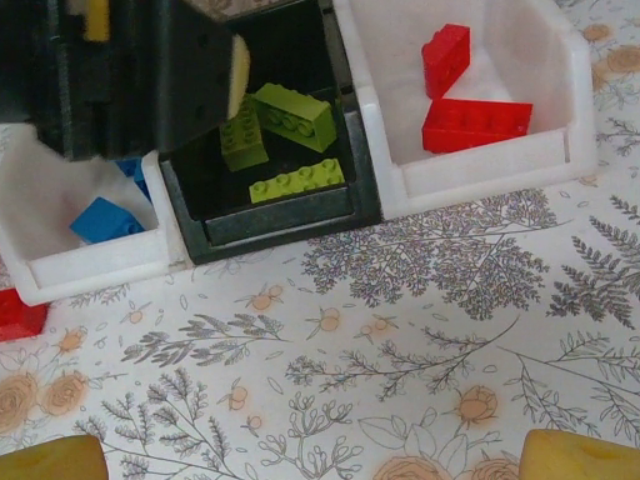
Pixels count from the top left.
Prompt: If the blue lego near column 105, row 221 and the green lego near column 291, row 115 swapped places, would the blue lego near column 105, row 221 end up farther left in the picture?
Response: no

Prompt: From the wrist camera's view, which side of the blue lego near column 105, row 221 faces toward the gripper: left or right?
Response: right

